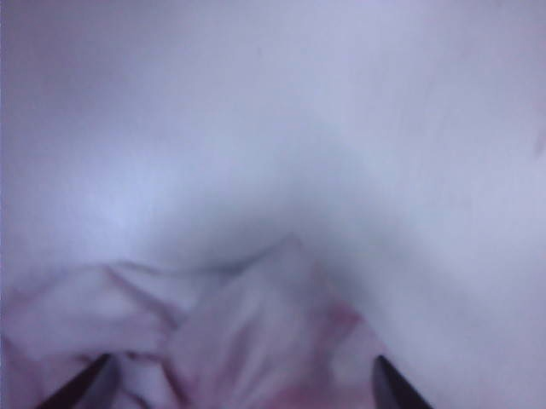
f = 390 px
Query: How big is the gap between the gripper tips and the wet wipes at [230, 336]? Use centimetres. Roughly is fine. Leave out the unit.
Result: 2
